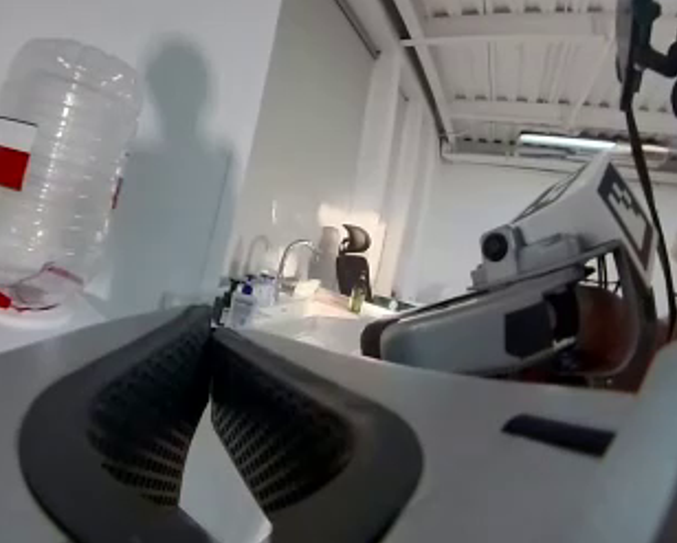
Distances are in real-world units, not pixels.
How far off is the spot at (141, 36) from the spot at (187, 34)? No need to be exact. Write numbers in words.
sixteen centimetres

What's the as-the-crow-flies distance from the spot at (420, 150) to the spot at (278, 174)? No need to be exact. Write numbers in words.
three hundred thirty-one centimetres

Please compare the spot at (319, 216) and the spot at (278, 174) and say which is nearer to the camera.
the spot at (278, 174)

